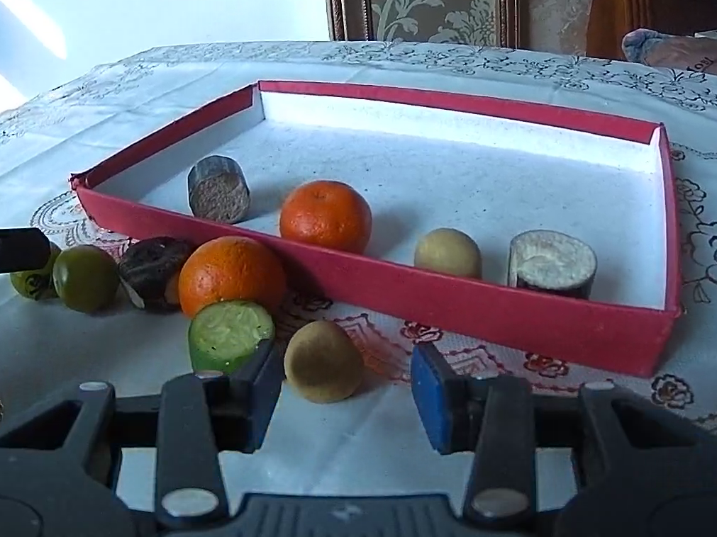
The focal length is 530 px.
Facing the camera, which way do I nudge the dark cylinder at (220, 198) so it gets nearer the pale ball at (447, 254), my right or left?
left
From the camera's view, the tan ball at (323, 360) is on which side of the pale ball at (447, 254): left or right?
left
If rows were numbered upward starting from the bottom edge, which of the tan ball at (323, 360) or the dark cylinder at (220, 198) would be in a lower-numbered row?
the tan ball
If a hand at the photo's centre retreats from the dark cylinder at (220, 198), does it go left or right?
right
